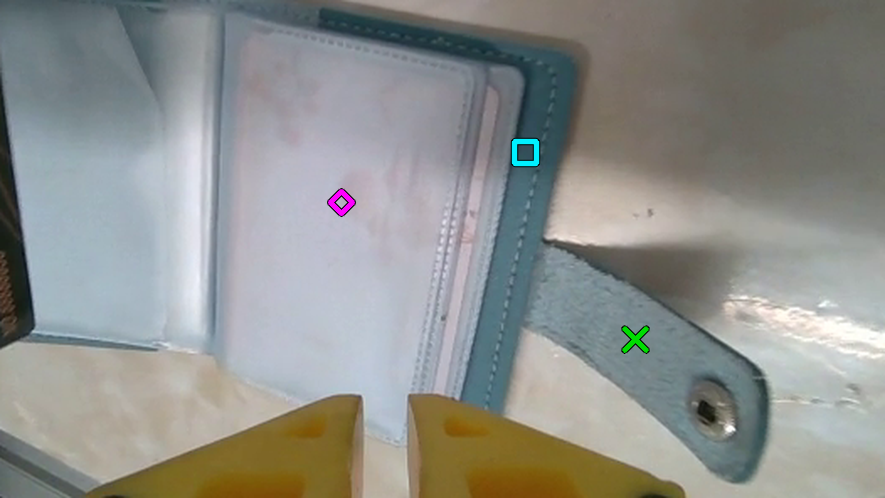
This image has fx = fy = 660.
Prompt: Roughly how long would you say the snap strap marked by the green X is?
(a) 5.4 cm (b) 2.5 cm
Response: a

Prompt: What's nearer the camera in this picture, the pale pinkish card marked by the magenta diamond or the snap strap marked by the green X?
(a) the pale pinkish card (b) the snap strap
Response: b

